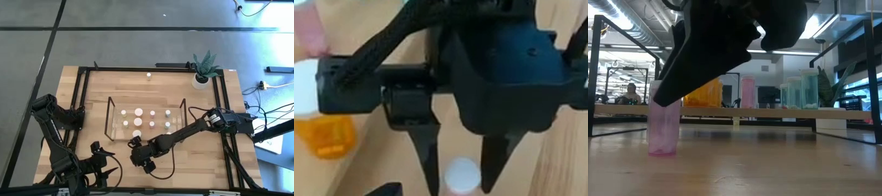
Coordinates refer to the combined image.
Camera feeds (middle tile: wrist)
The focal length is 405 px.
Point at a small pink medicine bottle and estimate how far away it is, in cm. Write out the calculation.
Location: (461, 186)
Opposite edges: (446, 187), (478, 187)
Apparent size = 478 − 446 = 32 px
Physical size ≈ 2.3 cm
Distance from the camera = focal length × physical size ÷ apparent size = 405 × 2.3 ÷ 32 = 29.1 cm
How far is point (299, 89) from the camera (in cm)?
26.1
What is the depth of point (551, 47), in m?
0.19
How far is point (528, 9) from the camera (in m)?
0.20
